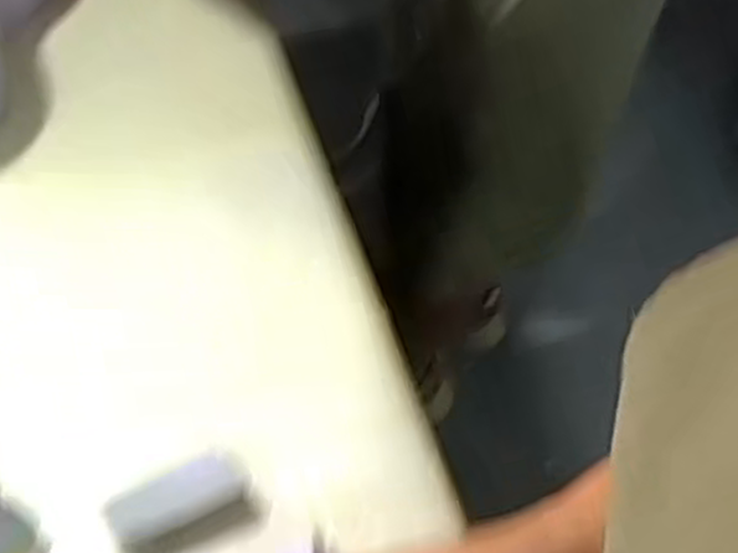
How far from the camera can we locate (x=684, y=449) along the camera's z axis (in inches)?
9.00

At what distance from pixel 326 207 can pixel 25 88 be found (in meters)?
0.291

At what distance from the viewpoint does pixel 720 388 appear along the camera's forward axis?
22.2 cm

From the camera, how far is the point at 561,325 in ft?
4.794

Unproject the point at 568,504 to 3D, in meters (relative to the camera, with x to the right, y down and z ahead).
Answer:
(0.078, 0.088, 0.376)

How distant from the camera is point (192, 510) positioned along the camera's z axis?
19.06 inches

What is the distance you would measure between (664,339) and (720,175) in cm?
147.3

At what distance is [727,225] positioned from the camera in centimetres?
167.2

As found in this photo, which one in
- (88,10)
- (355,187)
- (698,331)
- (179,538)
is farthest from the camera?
(355,187)

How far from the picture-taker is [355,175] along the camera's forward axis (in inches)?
58.36

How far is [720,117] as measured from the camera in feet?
5.286

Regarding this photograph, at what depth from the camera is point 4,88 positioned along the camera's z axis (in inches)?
26.79

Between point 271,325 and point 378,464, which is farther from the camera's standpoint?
point 271,325

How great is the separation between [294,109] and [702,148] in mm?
1101

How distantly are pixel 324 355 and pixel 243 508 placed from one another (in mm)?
116

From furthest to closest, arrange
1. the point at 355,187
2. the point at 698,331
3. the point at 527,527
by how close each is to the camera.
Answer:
the point at 355,187
the point at 527,527
the point at 698,331

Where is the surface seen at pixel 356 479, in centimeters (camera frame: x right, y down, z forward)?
(-0.6, 10.9, 52.5)

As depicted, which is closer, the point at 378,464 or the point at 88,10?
the point at 378,464

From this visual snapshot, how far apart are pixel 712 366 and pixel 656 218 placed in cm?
149.1

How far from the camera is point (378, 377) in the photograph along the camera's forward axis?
0.564 meters

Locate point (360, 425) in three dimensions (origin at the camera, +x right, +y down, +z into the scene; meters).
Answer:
(-0.004, 0.083, 0.542)

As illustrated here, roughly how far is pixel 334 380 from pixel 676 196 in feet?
4.013

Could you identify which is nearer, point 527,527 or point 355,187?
point 527,527
